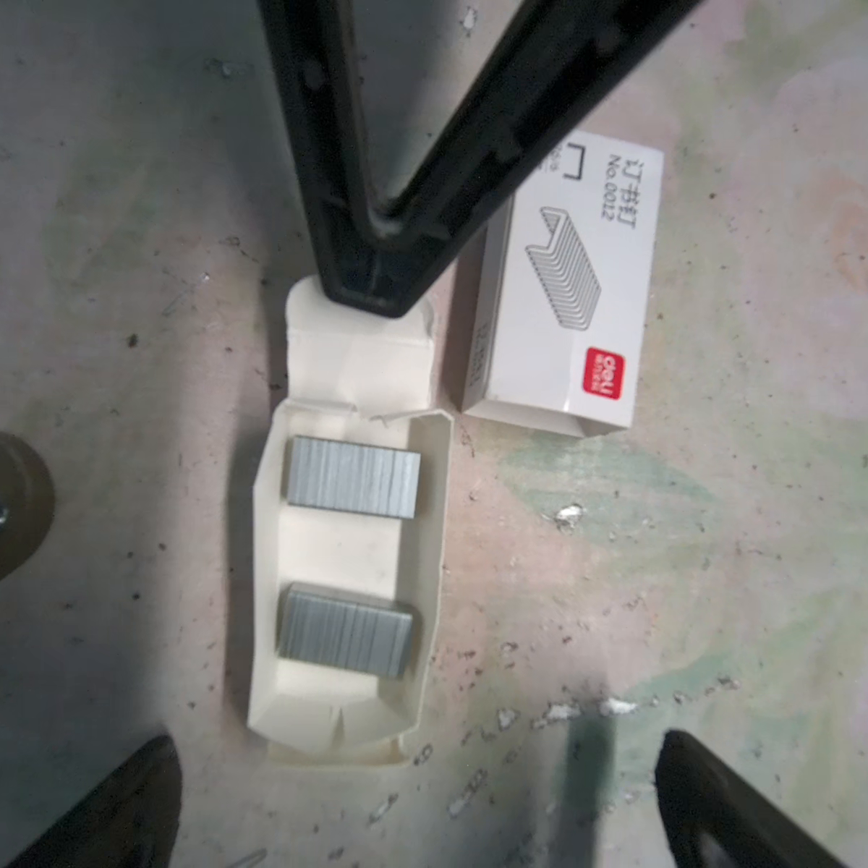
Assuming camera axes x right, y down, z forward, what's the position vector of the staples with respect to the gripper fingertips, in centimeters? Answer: -1.2, -5.0, 0.0
